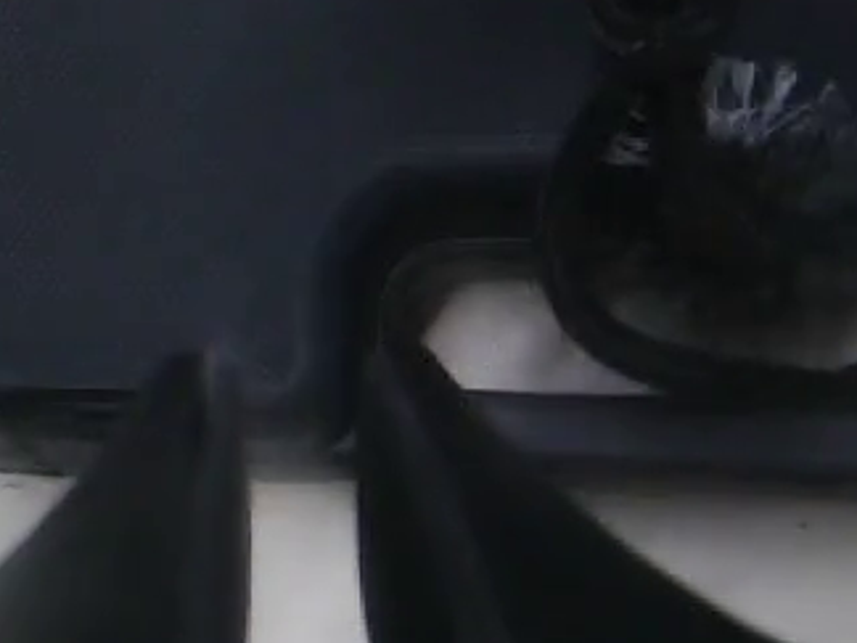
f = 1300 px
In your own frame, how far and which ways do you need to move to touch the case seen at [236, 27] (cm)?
1 left / 1 up / 11 forward
